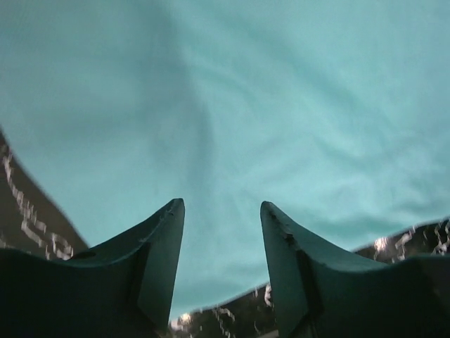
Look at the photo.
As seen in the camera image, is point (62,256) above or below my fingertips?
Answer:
below
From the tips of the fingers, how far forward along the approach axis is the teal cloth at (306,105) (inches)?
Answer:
~4in
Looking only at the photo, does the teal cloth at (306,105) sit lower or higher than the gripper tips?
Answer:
higher
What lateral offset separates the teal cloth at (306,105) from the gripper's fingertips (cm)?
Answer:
right by 6cm
